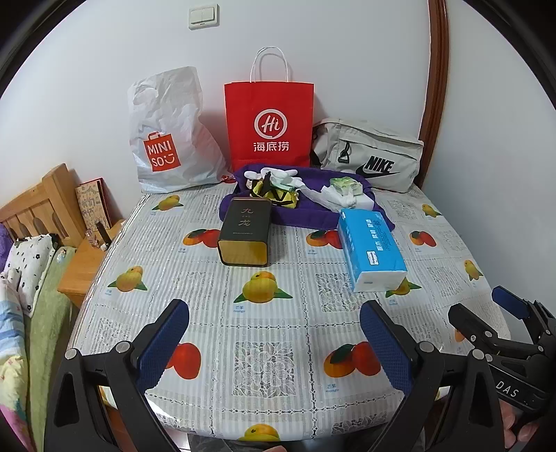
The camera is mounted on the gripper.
the spot at (x=124, y=236) vs the spot at (x=370, y=258) closest	The spot at (x=370, y=258)
the spot at (x=250, y=268) depth from viewpoint	36.1 centimetres
sensor-to-spot at (x=214, y=110) distance	54.8 centimetres
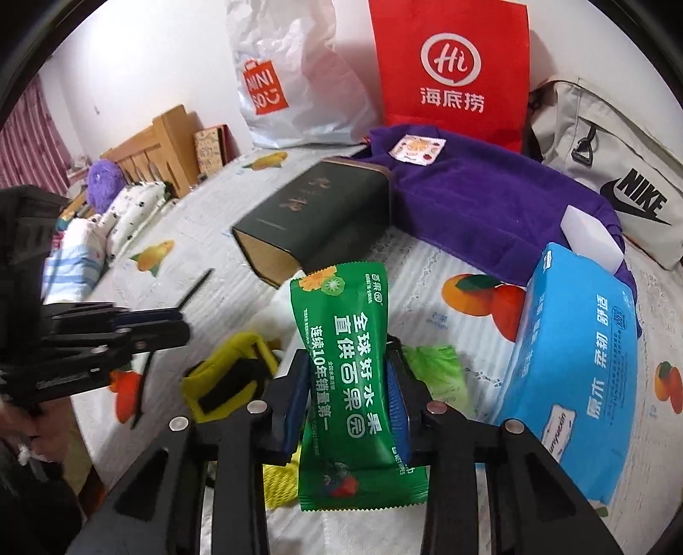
the spot at (x=547, y=446) vs the spot at (x=277, y=68) closest	The spot at (x=547, y=446)
the spot at (x=487, y=441) depth from viewpoint	6.4 centimetres
sensor-to-spot at (x=156, y=209) distance	88.5 centimetres
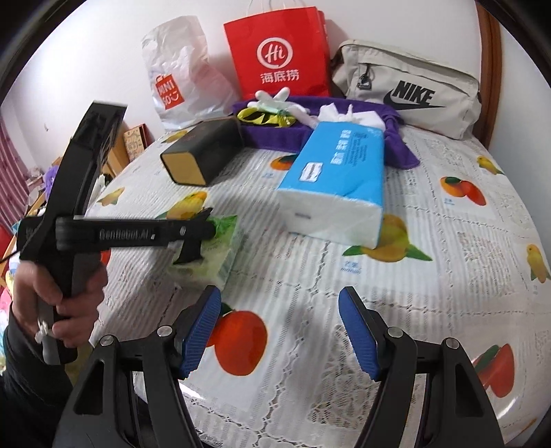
the spot at (x=361, y=78) vs the spot at (x=430, y=169) closest	The spot at (x=430, y=169)
the spot at (x=385, y=119) depth from viewpoint	30.3 centimetres
sensor-to-spot at (x=415, y=204) distance	20.9 centimetres
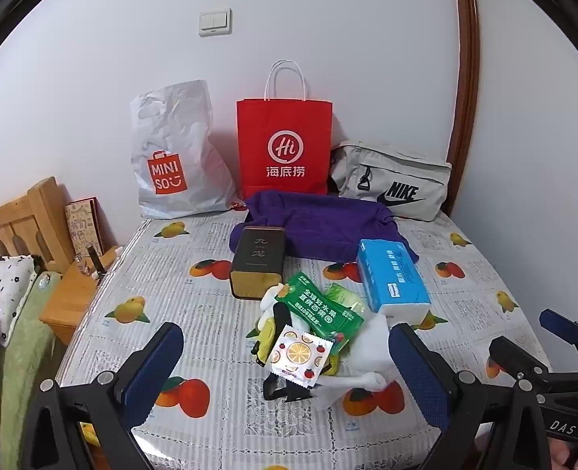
the spot at (x=133, y=73) vs the spot at (x=327, y=414) closest	The spot at (x=327, y=414)
the spot at (x=375, y=394) depth from viewpoint	24.7 centimetres
sensor-to-spot at (x=198, y=342) distance	30.2 centimetres
